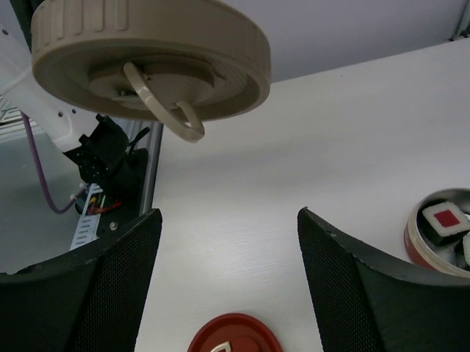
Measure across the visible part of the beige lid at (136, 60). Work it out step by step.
Actual size ~ 10.0 cm
Edge pixels: (33, 60), (269, 60)
Apparent size = 269 - 33 = 236 px
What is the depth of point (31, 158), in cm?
68.5
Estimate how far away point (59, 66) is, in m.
0.128
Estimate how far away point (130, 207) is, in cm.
50.5
